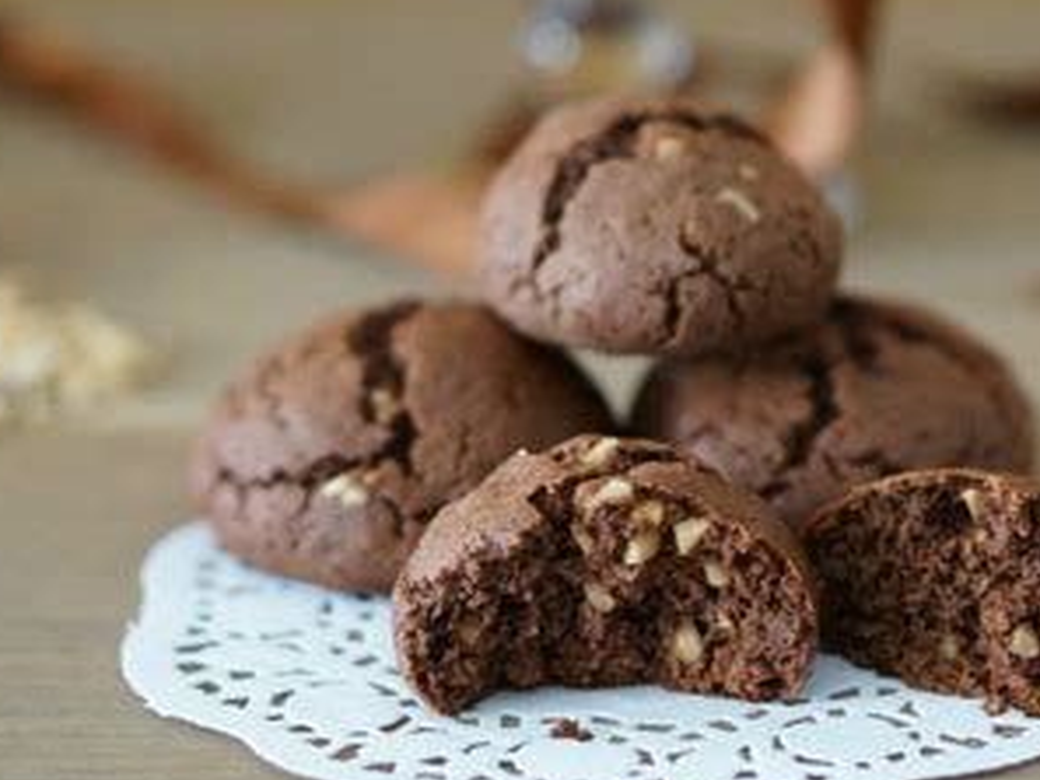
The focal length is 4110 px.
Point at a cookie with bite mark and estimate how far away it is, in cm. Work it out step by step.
Pixel: (604, 582)
Endpoints: (397, 585), (814, 582)
Apparent span = √((814 − 397)² + (585 − 582)²) = 417 px
Physical span ≈ 4.7 cm
Depth = focal length × physical span / apparent span = 4110 × 4.7 / 417 = 46.3 cm
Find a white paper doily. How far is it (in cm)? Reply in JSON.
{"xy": [512, 743], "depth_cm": 45.6}
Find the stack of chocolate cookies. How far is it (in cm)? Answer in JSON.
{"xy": [702, 466], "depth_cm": 46.8}
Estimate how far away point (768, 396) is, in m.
0.493
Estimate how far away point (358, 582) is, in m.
0.491
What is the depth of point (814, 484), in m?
0.488
